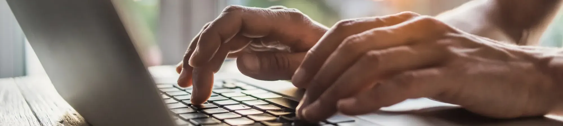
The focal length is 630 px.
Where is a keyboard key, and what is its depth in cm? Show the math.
Position in the image: (284, 102)
Edges: (265, 99), (298, 104)
Size in the image = sqrt((298 - 265)^2 + (104 - 99)^2) = 33 px
Real size ≈ 1.9 cm
Distance from the camera = focal length * real size / size in the image = 630 * 1.9 / 33 = 36.3 cm
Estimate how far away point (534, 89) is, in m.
0.330
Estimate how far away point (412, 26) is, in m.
0.332
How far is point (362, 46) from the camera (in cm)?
32.1
